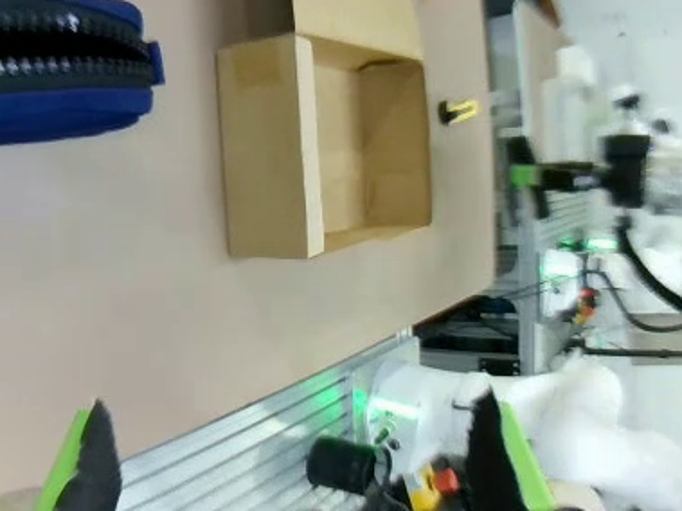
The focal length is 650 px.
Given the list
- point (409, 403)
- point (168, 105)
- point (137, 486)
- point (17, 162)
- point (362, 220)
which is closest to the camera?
point (17, 162)

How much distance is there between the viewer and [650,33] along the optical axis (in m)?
2.930

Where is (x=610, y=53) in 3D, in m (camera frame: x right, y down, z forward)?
(1.418, -1.010, 3.066)

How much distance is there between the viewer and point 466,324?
7.917 feet

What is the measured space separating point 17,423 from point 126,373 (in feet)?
0.327

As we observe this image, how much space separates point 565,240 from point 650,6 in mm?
1533

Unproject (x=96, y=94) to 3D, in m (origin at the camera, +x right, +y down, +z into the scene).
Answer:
(-0.132, -0.087, 0.329)

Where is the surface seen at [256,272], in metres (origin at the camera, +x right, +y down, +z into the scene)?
(-0.077, 0.016, 0.594)

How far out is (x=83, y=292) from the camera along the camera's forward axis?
1.427 feet

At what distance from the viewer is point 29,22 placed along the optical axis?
0.915ft

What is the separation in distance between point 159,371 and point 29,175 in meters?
0.190

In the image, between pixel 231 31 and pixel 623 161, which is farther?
pixel 623 161

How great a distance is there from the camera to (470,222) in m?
1.041

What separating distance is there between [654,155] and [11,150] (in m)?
0.700

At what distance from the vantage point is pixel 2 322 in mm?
380

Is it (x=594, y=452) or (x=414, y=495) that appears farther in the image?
(x=414, y=495)

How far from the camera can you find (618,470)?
0.835 meters

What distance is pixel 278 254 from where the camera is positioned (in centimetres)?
53.4

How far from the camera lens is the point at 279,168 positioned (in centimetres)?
52.0

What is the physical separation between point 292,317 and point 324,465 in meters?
0.370

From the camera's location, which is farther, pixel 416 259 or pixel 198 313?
pixel 416 259

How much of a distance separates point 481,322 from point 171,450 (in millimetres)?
1834

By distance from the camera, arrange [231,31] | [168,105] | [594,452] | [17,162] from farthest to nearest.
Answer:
[594,452], [231,31], [168,105], [17,162]
